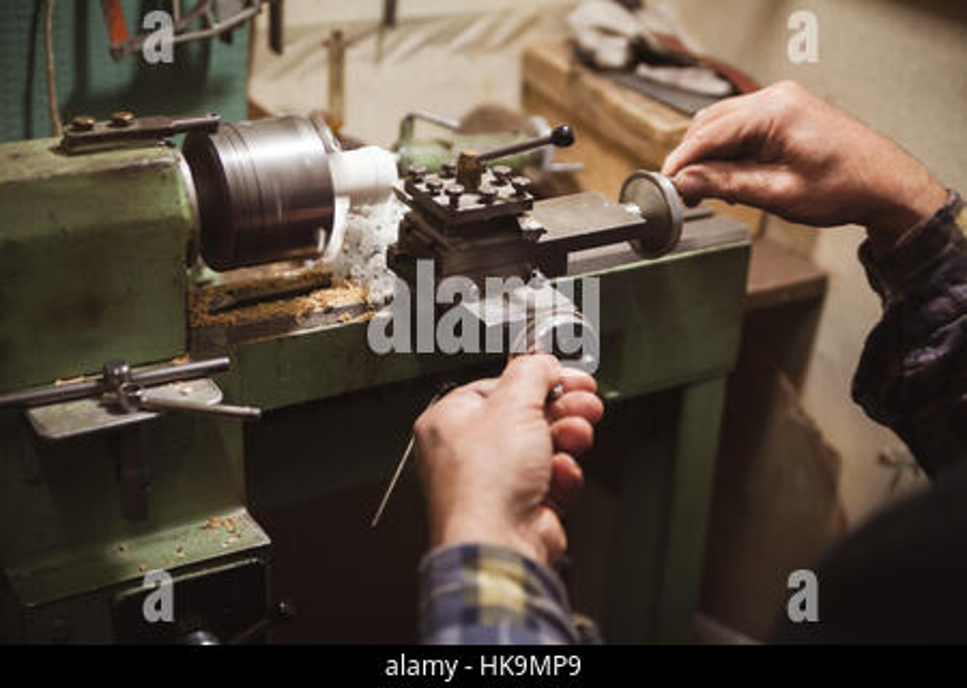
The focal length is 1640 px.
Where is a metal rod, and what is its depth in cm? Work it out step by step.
Position in the image: (198, 407)
Edge pixels: (138, 400), (261, 416)
Apparent span = sqrt((261 - 138)^2 + (416 - 400)^2) = 124 px
Physical span: about 9.1 cm
Depth = focal length * physical span / apparent span = 1640 * 9.1 / 124 = 120.4 cm
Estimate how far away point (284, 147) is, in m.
1.264
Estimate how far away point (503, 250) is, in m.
1.304
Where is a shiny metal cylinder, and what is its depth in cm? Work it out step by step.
Position in the image: (261, 192)
Edge pixels: (258, 263), (263, 121)
Apparent span = sqrt((263 - 258)^2 + (263 - 121)^2) = 142 px
Physical span: about 10.9 cm
Depth = focal length * physical span / apparent span = 1640 * 10.9 / 142 = 125.9 cm
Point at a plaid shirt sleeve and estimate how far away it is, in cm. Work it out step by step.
Position in the image: (495, 600)
Edge pixels: (420, 583), (596, 631)
Apparent span = sqrt((596 - 420)^2 + (631 - 583)^2) = 182 px
Physical span: about 12.0 cm
Depth = focal length * physical span / apparent span = 1640 * 12.0 / 182 = 108.1 cm
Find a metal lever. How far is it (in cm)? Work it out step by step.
Position in the image: (145, 400)
Edge pixels: (102, 383), (258, 418)
Apparent span = sqrt((258 - 102)^2 + (418 - 383)^2) = 160 px
Physical span: about 11.9 cm
Depth = focal length * physical span / apparent span = 1640 * 11.9 / 160 = 122.0 cm
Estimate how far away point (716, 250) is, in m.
1.515
